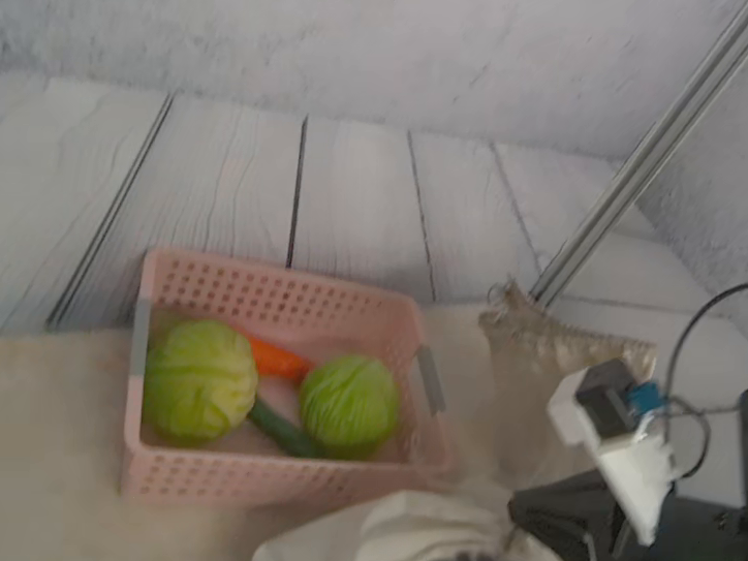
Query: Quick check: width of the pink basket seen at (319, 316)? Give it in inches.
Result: I'd estimate 11.4 in.
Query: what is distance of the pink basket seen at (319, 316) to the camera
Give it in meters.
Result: About 0.754 m.
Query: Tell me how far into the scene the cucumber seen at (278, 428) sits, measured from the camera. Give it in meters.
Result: The cucumber seen at (278, 428) sits about 0.643 m away.
